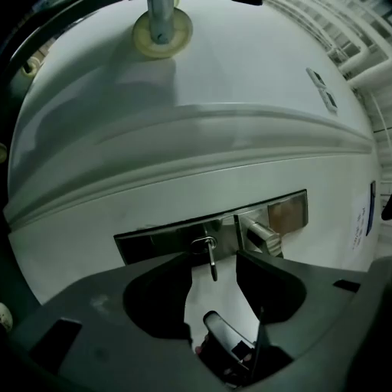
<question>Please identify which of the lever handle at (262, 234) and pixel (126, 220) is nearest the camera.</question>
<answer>lever handle at (262, 234)</answer>
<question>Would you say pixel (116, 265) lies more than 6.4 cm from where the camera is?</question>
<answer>yes</answer>
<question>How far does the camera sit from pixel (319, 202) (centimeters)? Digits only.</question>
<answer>15.7</answer>
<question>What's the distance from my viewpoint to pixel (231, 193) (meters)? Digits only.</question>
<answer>0.148</answer>
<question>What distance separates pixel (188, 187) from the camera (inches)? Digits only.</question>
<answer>5.8</answer>
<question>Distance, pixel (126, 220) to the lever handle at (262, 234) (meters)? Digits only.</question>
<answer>0.170</answer>
